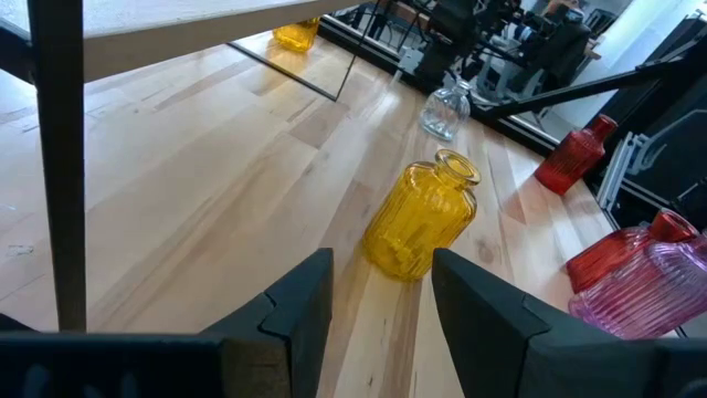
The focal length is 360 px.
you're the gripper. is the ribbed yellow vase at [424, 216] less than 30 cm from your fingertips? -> yes
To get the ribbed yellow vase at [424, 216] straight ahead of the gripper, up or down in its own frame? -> down
